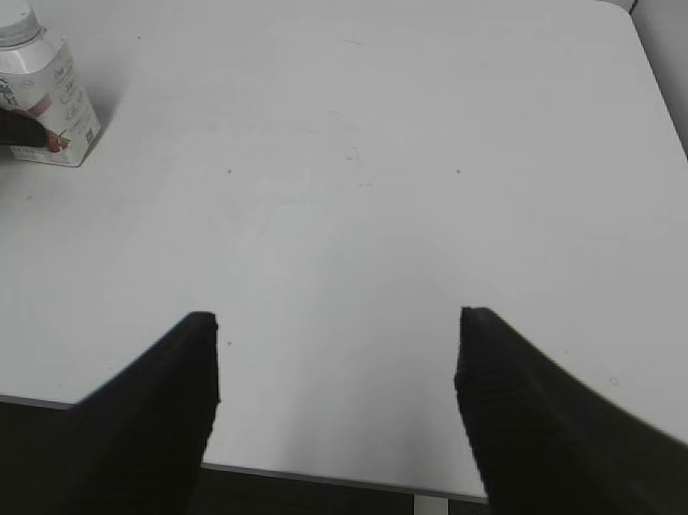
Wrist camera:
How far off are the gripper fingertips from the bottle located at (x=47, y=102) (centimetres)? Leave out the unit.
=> 37.2
